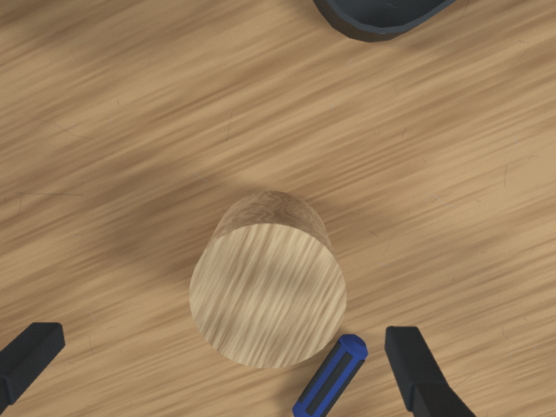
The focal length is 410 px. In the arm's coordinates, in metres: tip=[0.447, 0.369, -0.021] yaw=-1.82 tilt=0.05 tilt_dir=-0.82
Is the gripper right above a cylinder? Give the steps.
Cylinder: at (268, 283)
Going straight down, the gripper lands at: (232, 298)
Error right in the picture ≈ 0.012 m
Error up in the picture ≈ 0.005 m
Picture right, in the arm's axes = (cos(yaw), sin(yaw)) = (cos(-1.82), sin(-1.82)) = (-0.247, -0.969)
Picture up, in the arm's axes = (-sin(yaw), cos(yaw)) = (0.969, -0.247)
Move = error right * picture right + error up * picture up = 0.012 * (-0.247, -0.969) + 0.005 * (0.969, -0.247) = (0.002, -0.013) m
Goal = tip + move = (0.447, 0.369) + (0.002, -0.013) = (0.449, 0.356) m
Length of the move = sqrt(0.002^2 + (-0.013)^2) = 0.013 m
Lined up (within 0.02 m)? 0.013 < 0.02, so yes
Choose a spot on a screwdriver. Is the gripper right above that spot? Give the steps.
Screwdriver: at (332, 377)
Going straight down, the gripper lands at: (232, 298)
Error right in the picture ≈ 0.040 m
Error up in the picture ≈ -0.058 m
Picture right, in the arm's axes = (cos(yaw), sin(yaw)) = (cos(-1.82), sin(-1.82)) = (-0.247, -0.969)
Picture up, in the arm's axes = (-sin(yaw), cos(yaw)) = (0.969, -0.247)
Move = error right * picture right + error up * picture up = 0.040 * (-0.247, -0.969) + (-0.058) * (0.969, -0.247) = (-0.066, -0.024) m
Goal = tip + move = (0.447, 0.369) + (-0.066, -0.024) = (0.381, 0.345) m
Length of the move = sqrt((-0.066)^2 + (-0.024)^2) = 0.070 m
Lined up (within 0.02 m)? 0.070 >= 0.02, so no
